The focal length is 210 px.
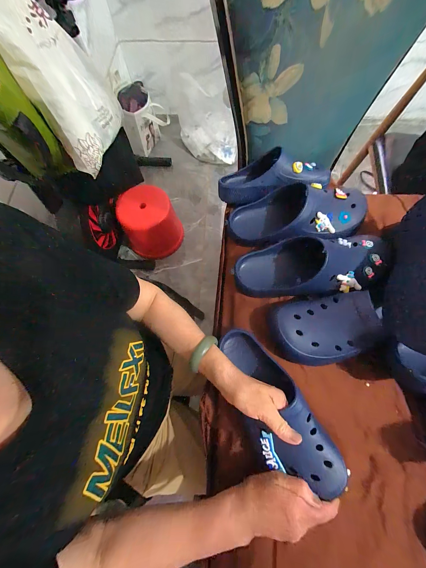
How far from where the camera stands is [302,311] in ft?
1.239

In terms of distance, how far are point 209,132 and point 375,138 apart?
2.887ft

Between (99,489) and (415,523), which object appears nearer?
(99,489)

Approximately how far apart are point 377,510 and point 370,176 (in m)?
1.737

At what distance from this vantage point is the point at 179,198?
1310 mm

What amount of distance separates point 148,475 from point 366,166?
1.895 metres

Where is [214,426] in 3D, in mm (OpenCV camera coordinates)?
(3, 253, 378)

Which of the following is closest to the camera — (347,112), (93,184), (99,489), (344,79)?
(99,489)

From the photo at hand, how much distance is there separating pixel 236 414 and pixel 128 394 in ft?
0.651

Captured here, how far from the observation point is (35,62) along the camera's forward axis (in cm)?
32.1

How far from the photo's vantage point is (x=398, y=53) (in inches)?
16.85

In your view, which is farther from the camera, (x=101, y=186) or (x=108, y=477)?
(x=101, y=186)

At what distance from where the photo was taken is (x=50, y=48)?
0.367 metres

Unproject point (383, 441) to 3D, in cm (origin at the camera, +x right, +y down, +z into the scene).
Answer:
(27.5, 25.5, 34.6)

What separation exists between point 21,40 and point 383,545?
90.4 centimetres

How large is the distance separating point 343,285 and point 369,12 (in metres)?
0.455

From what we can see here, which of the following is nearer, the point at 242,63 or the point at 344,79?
the point at 242,63

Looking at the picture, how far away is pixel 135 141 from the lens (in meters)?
1.277

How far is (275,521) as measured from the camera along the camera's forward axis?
0.268 meters

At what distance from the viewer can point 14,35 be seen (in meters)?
0.301

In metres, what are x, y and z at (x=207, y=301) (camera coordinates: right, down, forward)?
(-0.028, 0.084, 1.022)

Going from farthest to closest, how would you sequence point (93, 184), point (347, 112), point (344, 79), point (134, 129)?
point (134, 129), point (93, 184), point (347, 112), point (344, 79)

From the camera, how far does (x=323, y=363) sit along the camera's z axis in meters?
0.373
